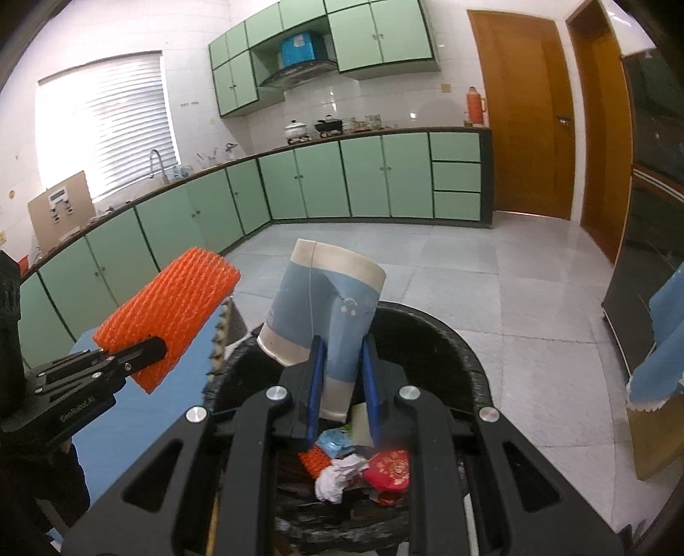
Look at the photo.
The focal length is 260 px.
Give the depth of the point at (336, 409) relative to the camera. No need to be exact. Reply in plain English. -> Roughly 0.11 metres.
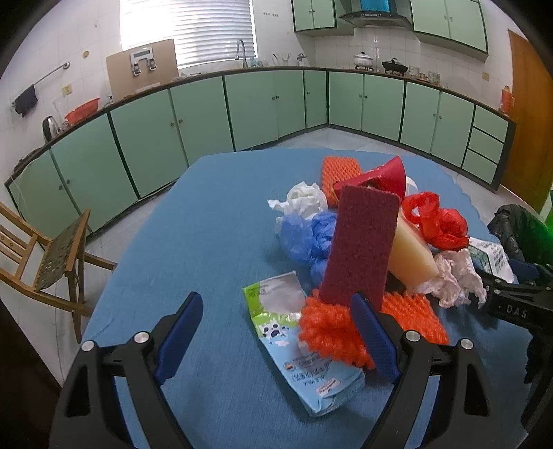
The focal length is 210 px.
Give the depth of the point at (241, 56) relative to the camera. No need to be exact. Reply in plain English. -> Roughly 1.53 metres.
